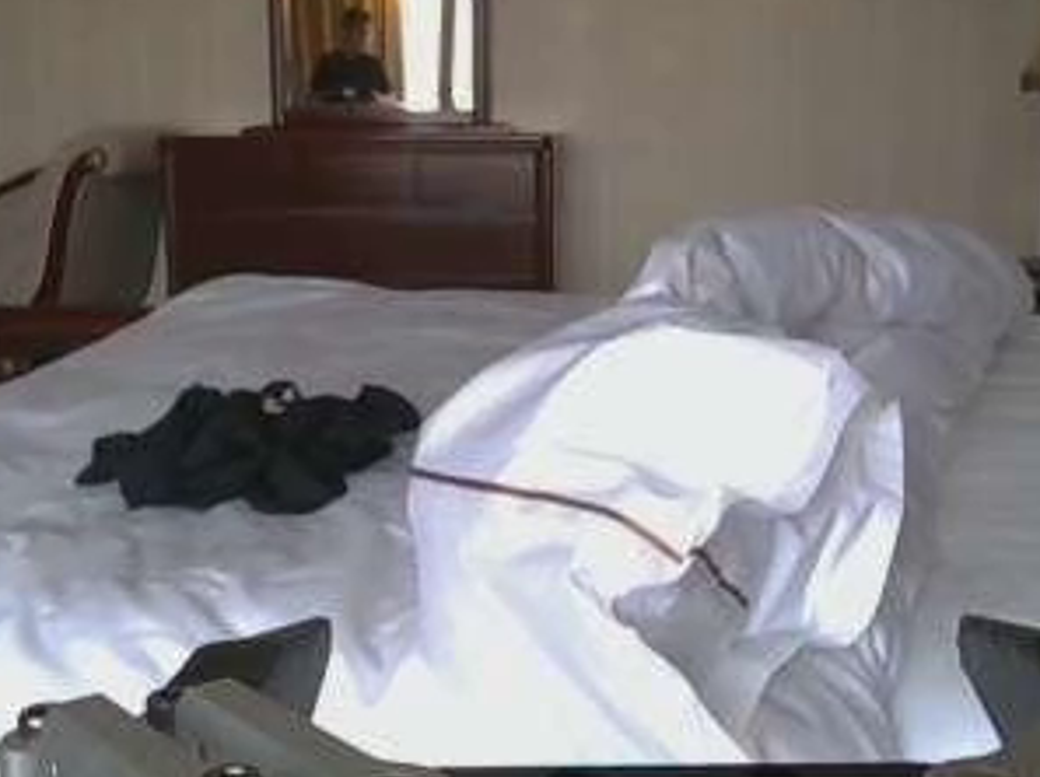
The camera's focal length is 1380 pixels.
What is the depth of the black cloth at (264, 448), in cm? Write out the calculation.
True size ≈ 26.7 cm
Edges: (96, 448), (390, 448)
Size in the image = 390 - 96 = 294 px
Depth = focal length · true size / size in the image = 1380 · 26.7 / 294 = 125.3 cm
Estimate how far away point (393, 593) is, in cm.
100.4
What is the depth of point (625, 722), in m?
0.689
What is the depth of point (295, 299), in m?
2.339
